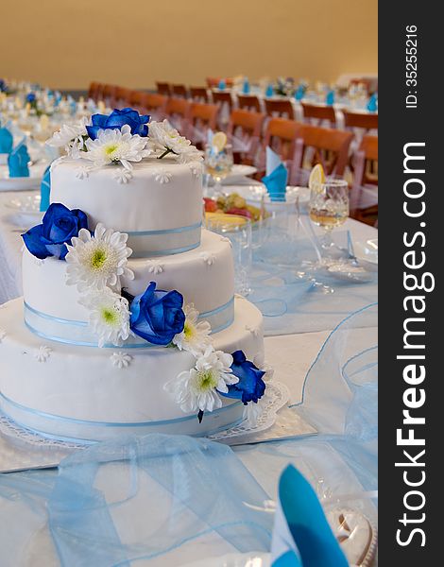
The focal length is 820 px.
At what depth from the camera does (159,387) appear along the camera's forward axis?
1042 millimetres

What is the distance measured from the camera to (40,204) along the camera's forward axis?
224 cm

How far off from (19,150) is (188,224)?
6.33 ft

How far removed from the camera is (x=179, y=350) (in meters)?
1.04

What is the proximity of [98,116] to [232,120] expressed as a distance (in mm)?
4146

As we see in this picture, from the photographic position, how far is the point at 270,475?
0.98 metres

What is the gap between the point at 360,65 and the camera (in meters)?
14.3

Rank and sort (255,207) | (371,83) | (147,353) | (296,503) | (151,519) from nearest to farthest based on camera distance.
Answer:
(296,503) → (151,519) → (147,353) → (255,207) → (371,83)

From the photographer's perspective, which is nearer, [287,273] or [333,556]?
[333,556]

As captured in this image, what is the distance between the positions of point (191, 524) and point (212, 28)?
13097 millimetres

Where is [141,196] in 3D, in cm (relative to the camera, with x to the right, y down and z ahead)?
(-10, -11, 106)

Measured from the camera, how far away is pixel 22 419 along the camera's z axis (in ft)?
3.59

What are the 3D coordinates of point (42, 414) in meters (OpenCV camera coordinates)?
(-0.23, 0.17, 1.07)

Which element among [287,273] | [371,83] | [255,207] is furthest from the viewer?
[371,83]

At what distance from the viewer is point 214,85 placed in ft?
37.2

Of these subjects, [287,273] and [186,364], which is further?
[287,273]

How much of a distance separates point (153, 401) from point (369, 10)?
1415 centimetres

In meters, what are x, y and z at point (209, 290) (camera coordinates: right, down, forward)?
(-0.02, 0.01, 1.10)

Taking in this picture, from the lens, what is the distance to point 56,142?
1165 millimetres

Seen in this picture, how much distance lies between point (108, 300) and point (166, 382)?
129 millimetres

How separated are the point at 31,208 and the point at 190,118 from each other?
3.68 m

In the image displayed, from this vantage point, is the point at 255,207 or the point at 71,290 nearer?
the point at 71,290

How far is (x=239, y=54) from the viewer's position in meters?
13.5
